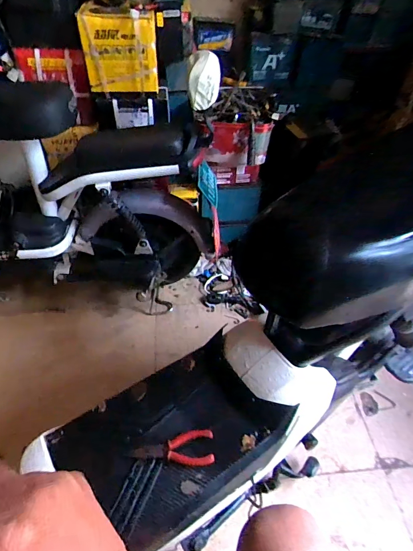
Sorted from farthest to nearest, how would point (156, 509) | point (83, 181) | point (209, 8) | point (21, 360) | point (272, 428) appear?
point (209, 8) > point (21, 360) > point (83, 181) > point (272, 428) > point (156, 509)

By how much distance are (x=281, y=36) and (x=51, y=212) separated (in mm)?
1054

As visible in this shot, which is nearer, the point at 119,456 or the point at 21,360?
the point at 119,456

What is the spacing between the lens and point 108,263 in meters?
1.133

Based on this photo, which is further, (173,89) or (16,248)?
(173,89)

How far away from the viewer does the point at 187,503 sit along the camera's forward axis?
0.542 metres

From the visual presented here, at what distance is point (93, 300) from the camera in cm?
122.2

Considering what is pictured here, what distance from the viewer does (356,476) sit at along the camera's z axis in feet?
3.141

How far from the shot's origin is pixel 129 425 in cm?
61.7

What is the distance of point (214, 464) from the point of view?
1.886 ft

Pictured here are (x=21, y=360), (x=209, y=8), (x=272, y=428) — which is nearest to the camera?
(x=272, y=428)

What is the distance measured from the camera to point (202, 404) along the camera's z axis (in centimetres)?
64.1

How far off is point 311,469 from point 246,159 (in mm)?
891

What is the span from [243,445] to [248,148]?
805mm

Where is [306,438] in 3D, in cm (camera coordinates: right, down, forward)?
(19.5, 31.7, 66.5)

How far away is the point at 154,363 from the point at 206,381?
501 mm

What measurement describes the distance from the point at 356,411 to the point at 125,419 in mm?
801

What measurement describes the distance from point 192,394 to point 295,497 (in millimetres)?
487

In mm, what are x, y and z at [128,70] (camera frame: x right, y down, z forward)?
(-217, -568, 945)

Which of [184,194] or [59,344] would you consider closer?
[59,344]

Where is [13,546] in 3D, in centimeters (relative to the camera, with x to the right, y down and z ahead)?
(-8.0, 11.2, 14.1)

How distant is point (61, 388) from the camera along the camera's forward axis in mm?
1079

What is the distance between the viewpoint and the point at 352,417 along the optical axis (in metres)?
1.075
